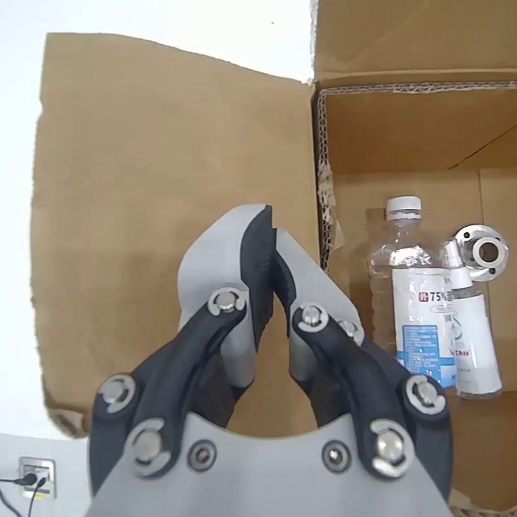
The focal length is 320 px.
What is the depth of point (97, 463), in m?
0.059
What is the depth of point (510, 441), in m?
0.202
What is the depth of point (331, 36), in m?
0.151
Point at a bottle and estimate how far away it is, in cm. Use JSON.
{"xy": [408, 277], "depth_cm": 24.7}
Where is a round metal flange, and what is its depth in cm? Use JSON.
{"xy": [484, 250], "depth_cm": 29.3}
